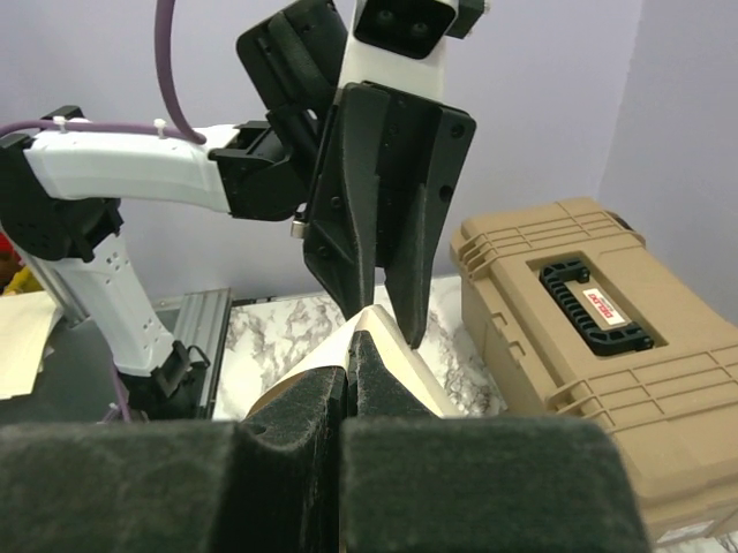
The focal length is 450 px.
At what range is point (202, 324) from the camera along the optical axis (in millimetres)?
854

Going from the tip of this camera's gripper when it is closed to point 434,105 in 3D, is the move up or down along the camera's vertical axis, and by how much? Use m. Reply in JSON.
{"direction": "up", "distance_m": 0.111}

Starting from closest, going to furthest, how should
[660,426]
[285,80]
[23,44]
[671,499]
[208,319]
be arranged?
1. [285,80]
2. [671,499]
3. [660,426]
4. [23,44]
5. [208,319]

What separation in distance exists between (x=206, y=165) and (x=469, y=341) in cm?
55.0

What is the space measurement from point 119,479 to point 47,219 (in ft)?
1.55

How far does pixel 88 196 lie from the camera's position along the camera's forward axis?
402 millimetres

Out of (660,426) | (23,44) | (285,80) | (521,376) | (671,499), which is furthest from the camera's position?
(23,44)

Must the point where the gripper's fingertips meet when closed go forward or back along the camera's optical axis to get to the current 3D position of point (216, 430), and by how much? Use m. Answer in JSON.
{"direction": "back", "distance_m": 0.115}

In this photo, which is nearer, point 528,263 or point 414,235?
point 414,235

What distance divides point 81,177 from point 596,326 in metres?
0.52

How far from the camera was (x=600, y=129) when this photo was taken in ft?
2.60

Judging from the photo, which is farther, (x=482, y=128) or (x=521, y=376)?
(x=482, y=128)

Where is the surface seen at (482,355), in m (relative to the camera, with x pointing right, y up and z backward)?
(0.177, -0.122, -0.727)

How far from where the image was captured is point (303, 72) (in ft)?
0.93

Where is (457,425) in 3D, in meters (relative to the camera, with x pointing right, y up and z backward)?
(0.006, -0.011, -0.034)

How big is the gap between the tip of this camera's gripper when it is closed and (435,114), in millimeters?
142

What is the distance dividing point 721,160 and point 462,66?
15.01 inches

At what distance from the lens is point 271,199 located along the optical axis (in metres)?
0.34

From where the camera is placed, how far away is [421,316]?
0.21m

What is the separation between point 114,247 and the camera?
476mm

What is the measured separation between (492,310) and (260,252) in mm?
496

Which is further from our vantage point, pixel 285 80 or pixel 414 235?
pixel 285 80

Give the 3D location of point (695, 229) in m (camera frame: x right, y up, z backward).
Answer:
(0.467, 0.072, -0.645)

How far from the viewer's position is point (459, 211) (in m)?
0.87

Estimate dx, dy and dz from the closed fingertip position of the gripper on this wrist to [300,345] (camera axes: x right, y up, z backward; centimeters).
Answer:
(-12.1, -9.6, -64.8)

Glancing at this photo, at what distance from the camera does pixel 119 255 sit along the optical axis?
48.4 cm

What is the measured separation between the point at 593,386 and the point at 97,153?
487 mm
